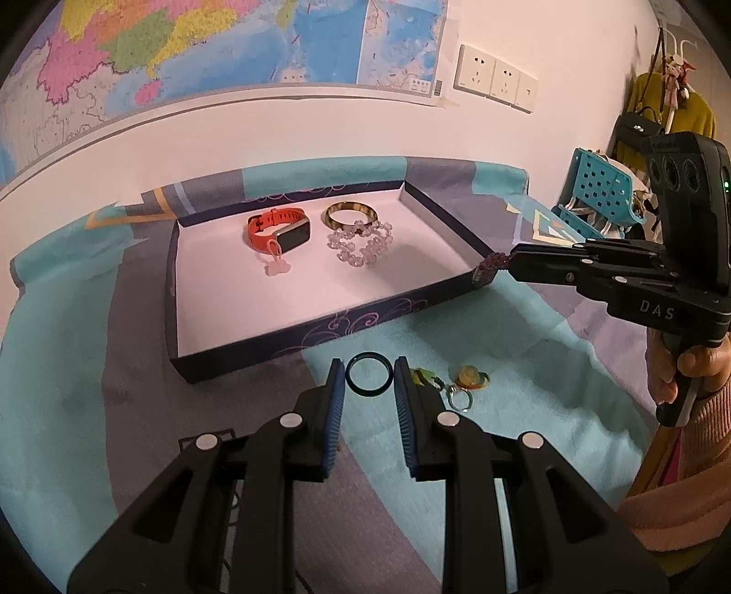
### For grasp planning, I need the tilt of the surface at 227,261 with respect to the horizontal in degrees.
1

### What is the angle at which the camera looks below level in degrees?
46

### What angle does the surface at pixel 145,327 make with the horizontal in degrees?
0

